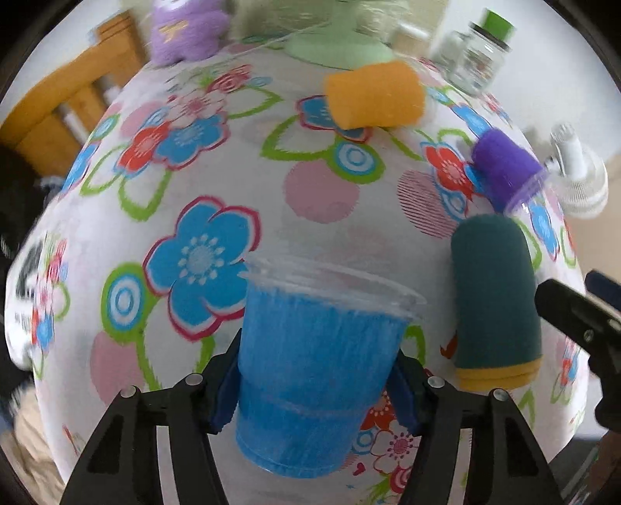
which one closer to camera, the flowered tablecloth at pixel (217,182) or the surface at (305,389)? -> The surface at (305,389)
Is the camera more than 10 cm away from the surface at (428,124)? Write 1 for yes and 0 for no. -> 1
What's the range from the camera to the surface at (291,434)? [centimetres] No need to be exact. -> Approximately 7 cm
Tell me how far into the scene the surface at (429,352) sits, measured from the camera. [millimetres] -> Approximately 138 mm
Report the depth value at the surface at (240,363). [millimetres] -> Approximately 85 mm
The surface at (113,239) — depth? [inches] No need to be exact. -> Approximately 5 in
